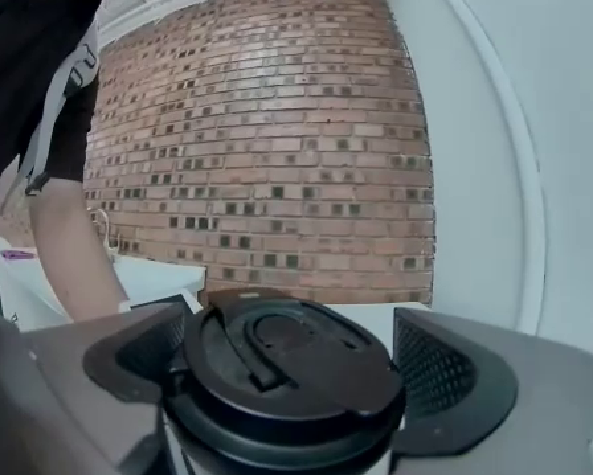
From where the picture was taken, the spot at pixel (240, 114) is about 69cm away.
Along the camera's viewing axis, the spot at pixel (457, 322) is 7cm out.
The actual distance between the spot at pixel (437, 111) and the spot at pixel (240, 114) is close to 74cm.
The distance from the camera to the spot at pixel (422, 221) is 64cm.
